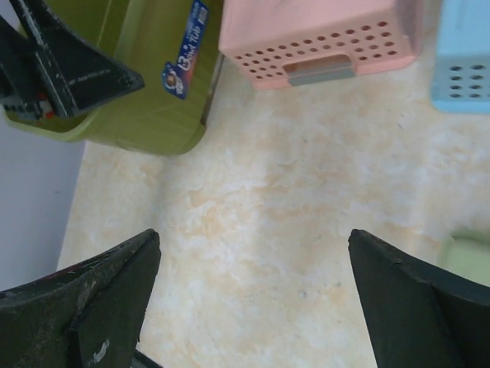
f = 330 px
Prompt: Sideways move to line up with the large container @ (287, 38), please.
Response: right: 1.1 in

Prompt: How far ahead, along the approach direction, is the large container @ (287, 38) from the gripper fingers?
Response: 9.8 in

